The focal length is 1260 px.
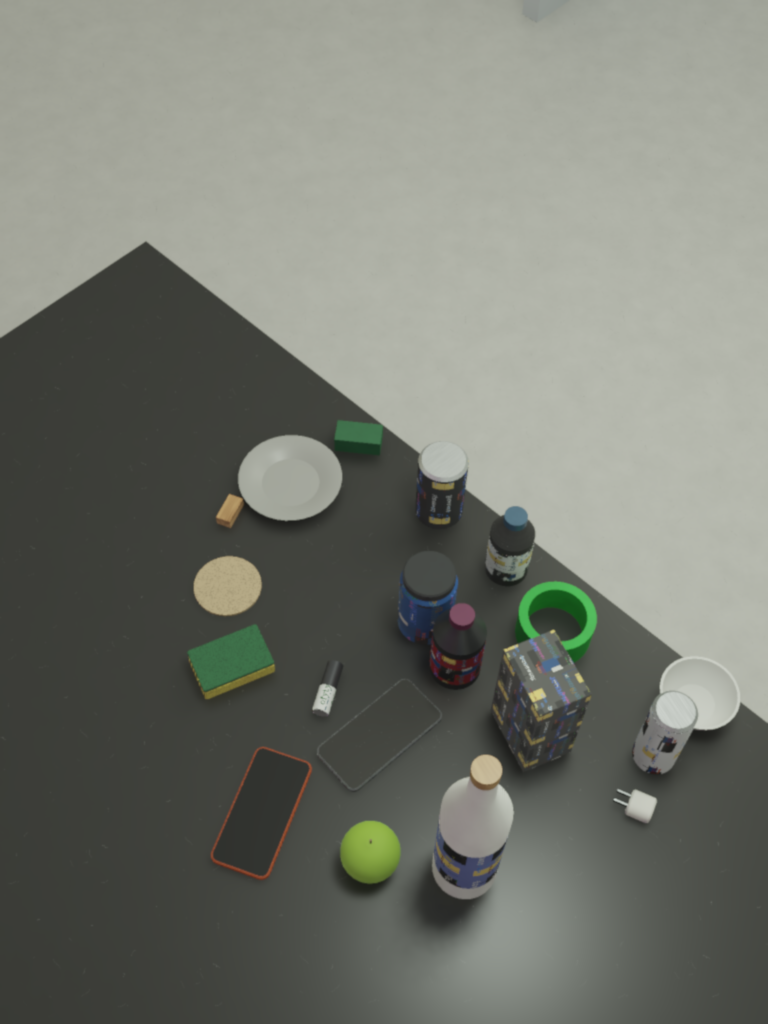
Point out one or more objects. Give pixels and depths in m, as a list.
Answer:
- sponge (231, 661): 1.586 m
- phone (261, 813): 1.497 m

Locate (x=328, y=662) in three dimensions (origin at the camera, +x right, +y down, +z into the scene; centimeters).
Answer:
(-7.0, 19.1, 159.9)

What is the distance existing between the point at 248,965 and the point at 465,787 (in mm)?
350

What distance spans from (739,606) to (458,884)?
1.325m

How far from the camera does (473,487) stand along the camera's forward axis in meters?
2.702

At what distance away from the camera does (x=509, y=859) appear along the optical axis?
58.29 inches

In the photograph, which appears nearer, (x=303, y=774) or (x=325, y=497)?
(x=303, y=774)

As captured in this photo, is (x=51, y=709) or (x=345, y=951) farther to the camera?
(x=51, y=709)

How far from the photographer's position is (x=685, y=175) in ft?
10.663

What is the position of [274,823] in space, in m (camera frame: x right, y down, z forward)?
(-0.130, 0.369, 1.491)

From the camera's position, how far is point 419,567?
154.9 cm

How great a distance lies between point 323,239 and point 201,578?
1616mm

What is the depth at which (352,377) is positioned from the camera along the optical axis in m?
2.863

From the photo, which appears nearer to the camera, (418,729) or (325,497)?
(418,729)

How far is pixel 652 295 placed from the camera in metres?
3.018

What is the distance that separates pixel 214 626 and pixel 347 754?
0.252m

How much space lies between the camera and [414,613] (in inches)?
61.67

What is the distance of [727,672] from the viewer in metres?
1.580
